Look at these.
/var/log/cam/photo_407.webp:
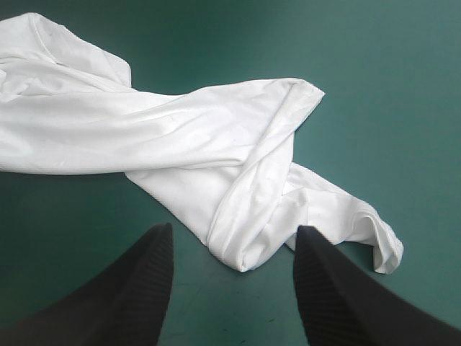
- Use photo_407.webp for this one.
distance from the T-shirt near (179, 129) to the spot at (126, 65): 4 inches
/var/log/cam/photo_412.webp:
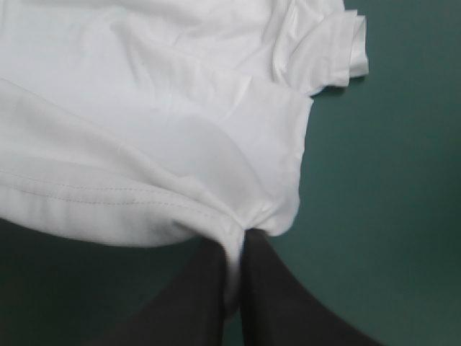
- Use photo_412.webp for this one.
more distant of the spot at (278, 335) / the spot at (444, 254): the spot at (444, 254)
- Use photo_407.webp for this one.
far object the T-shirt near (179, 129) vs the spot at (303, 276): the T-shirt near (179, 129)
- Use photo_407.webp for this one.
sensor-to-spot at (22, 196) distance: 15 inches
